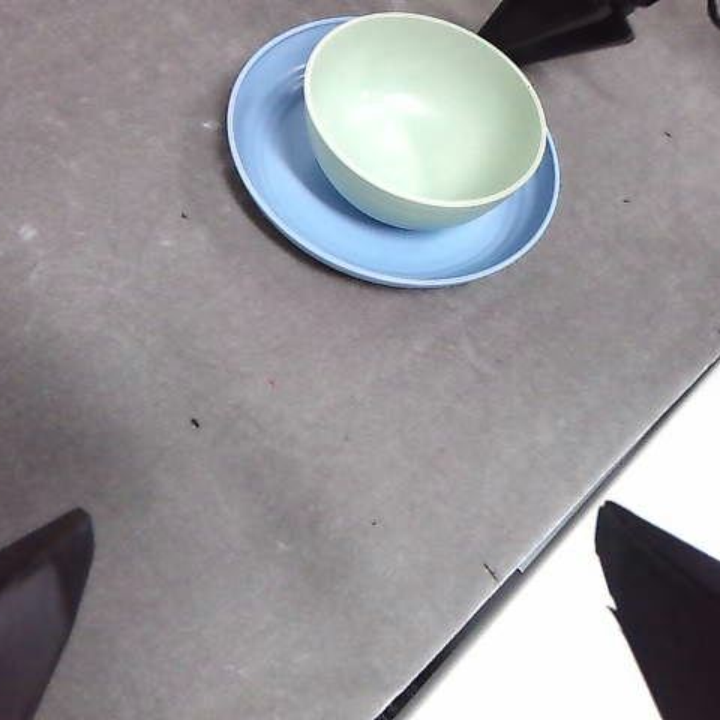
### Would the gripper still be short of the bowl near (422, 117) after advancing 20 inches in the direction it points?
No

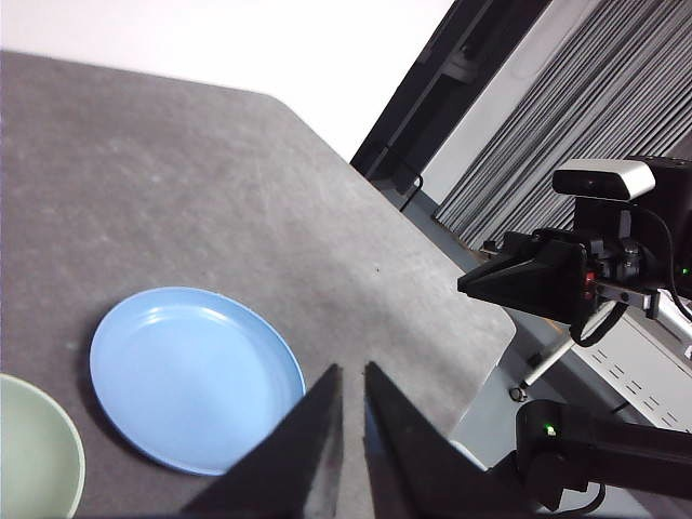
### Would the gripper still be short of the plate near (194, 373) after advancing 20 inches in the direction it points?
No

